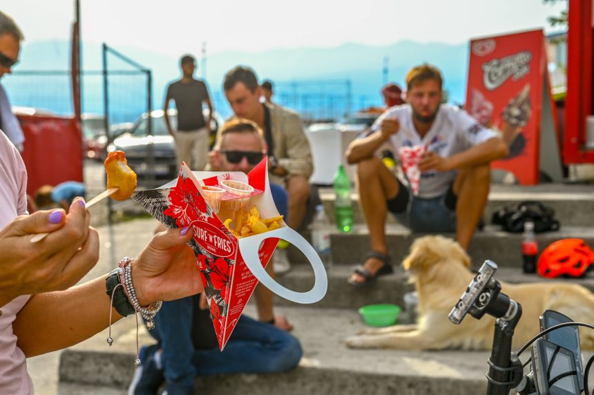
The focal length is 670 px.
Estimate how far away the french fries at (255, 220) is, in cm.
122.9
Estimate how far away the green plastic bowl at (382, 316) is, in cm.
424.6
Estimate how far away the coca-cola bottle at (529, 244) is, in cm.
455.5
